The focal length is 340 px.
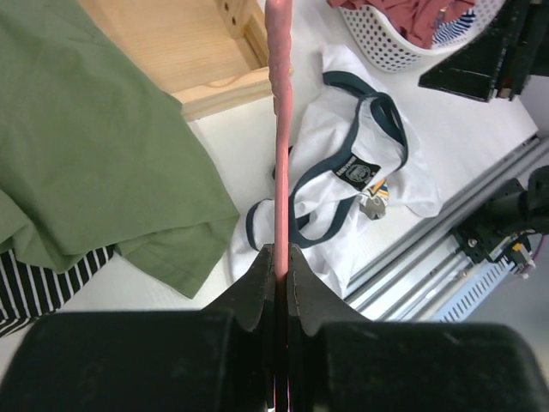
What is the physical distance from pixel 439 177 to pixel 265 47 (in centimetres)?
34.9

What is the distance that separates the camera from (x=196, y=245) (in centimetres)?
38.8

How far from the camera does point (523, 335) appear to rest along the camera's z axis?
0.531m

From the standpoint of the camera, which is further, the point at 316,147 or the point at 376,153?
the point at 376,153

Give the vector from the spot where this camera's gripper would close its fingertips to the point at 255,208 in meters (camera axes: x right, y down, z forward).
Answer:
(-0.027, -0.017, 0.226)

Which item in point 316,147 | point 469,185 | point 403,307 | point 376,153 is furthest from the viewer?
point 469,185

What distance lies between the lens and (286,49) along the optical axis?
0.305 feet

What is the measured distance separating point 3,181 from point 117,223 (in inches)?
3.66

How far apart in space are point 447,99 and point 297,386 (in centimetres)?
67.2

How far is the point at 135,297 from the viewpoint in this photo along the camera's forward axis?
0.362m

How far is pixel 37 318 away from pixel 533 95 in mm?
909

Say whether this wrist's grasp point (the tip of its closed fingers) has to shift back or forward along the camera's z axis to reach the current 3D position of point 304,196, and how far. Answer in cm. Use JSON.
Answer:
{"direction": "forward", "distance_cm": 21.6}

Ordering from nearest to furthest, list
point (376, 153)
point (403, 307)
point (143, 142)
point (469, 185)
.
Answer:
1. point (143, 142)
2. point (376, 153)
3. point (403, 307)
4. point (469, 185)

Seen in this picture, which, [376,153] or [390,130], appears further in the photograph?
[390,130]

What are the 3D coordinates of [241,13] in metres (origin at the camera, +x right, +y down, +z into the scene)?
(-0.049, -0.253, 0.436)

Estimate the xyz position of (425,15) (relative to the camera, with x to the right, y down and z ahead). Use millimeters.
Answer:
(254, -331, 576)

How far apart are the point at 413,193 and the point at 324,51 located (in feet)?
0.803

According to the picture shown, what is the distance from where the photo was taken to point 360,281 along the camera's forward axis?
460 millimetres

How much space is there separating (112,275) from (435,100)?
58.5 centimetres

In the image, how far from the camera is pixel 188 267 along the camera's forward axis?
383 millimetres

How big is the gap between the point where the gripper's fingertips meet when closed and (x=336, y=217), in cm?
25.4

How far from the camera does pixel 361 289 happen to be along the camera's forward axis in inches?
18.01

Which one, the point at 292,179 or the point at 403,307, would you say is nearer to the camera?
the point at 292,179

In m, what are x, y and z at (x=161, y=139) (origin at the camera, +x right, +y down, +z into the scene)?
(-0.118, -0.067, 0.336)

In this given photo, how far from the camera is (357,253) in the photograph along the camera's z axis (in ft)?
1.395

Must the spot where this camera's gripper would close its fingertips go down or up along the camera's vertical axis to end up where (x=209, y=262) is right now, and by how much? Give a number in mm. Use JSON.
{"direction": "down", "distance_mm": 46}

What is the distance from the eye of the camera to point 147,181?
0.328m
